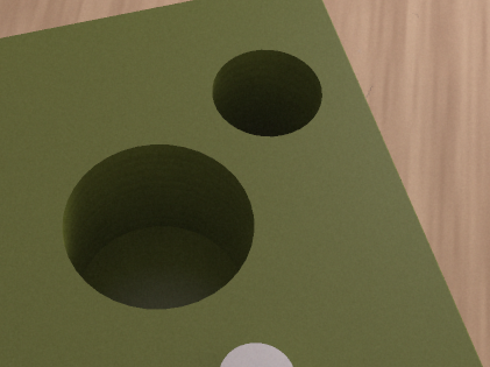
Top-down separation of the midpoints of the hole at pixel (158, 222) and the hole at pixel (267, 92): 5.6 cm
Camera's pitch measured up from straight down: 34 degrees
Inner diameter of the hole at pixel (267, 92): 3.3 cm
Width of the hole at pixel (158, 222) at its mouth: 5.3 cm
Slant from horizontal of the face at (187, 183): 90 degrees
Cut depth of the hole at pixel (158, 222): 4.6 cm
